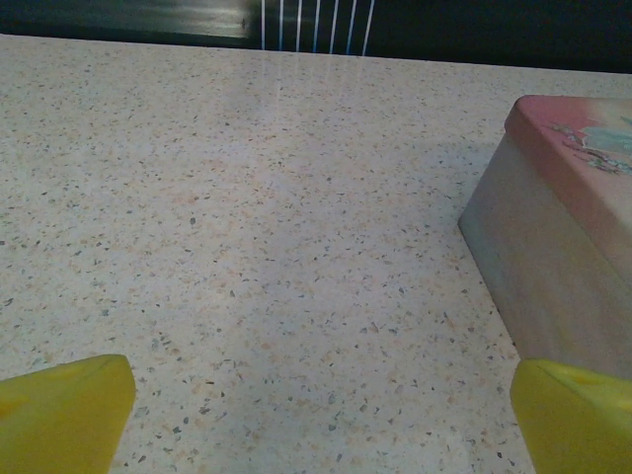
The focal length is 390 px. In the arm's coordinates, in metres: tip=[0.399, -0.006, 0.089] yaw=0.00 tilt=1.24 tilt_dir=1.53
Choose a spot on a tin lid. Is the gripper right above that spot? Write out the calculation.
Tin lid: pixel (576, 138)
Going straight down, the gripper lands at: (298, 462)
Offset right in the image ≈ 0.109 m
Offset up in the image ≈ 0.107 m
Image right, in the arm's axes = (cos(yaw), sin(yaw)) = (cos(0.00), sin(0.00)) = (1.000, 0.000)
Image up, in the arm's axes = (-sin(yaw), cos(yaw)) = (0.000, 1.000)
Move = offset right × image right + offset up × image up = 0.109 × (1.000, 0.000) + 0.107 × (0.000, 1.000) = (0.109, 0.107) m
Target = tip + move = (0.399, -0.006) + (0.109, 0.107) = (0.508, 0.101) m
Distance to move = √(0.109² + 0.107²) = 0.153 m
Lined up (within 0.02 m)? 0.153 ≥ 0.02, so no
